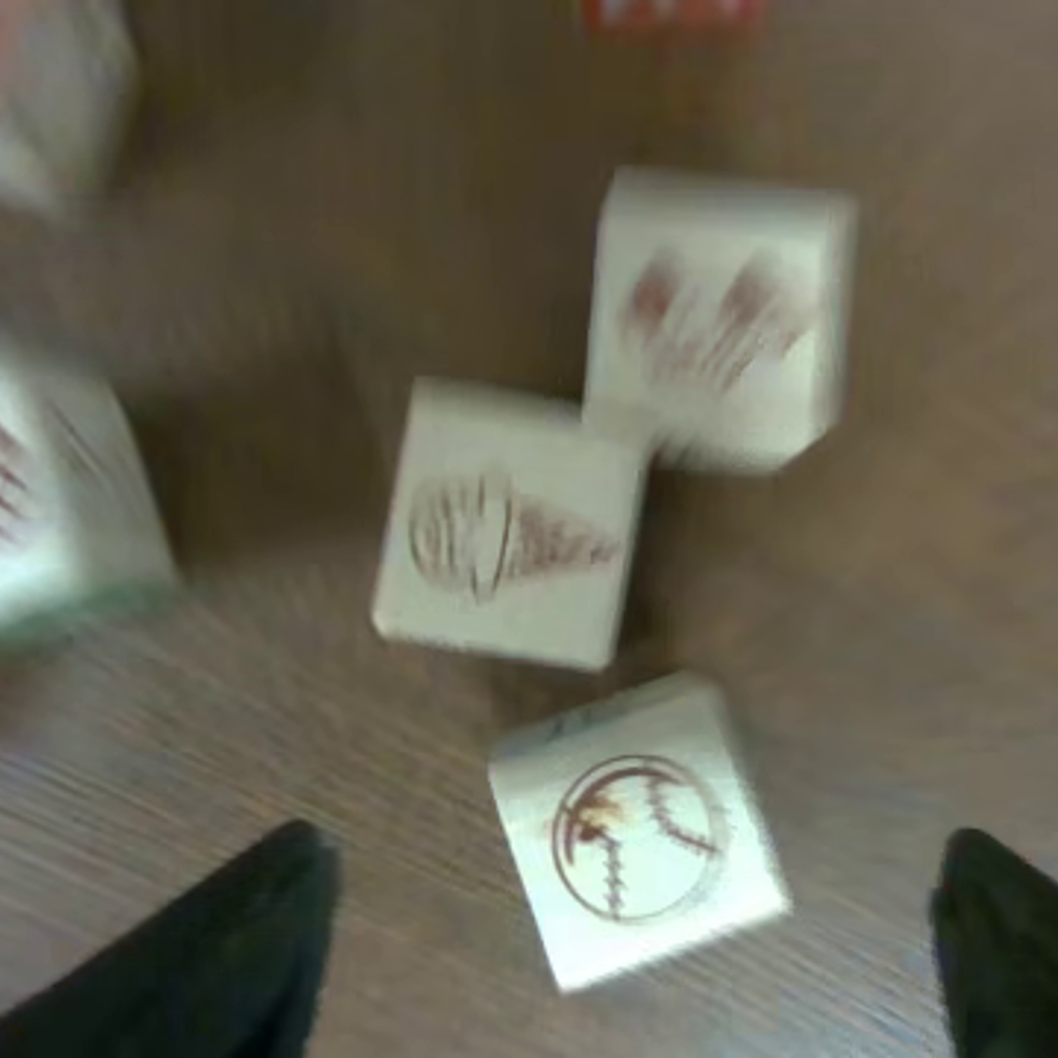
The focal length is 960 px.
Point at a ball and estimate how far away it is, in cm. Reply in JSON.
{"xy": [636, 833], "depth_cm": 11.7}
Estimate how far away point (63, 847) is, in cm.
14.1
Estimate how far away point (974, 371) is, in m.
0.16
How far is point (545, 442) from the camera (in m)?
0.12
